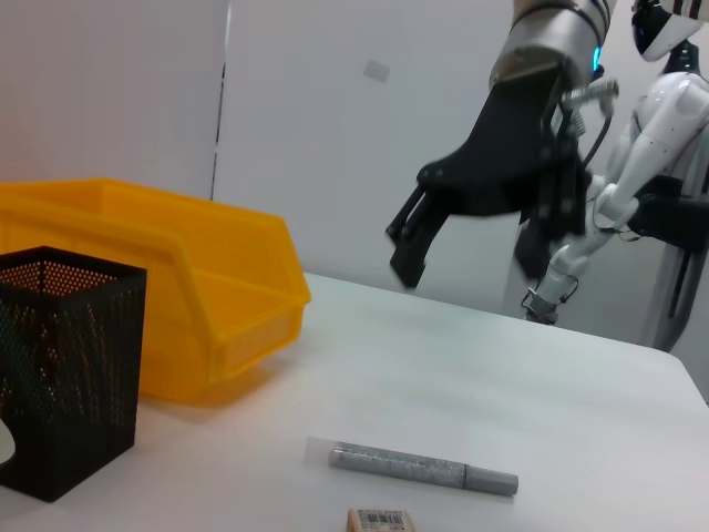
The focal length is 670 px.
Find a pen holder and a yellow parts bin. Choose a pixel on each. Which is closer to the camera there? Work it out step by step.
Pen holder: at (72, 309), depth ≈ 32.8 cm
Yellow parts bin: at (227, 288), depth ≈ 56.3 cm
Comparison: 32.8 < 56.3
Answer: pen holder
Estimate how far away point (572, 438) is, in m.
0.511
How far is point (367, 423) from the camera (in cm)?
48.1
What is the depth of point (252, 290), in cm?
55.5
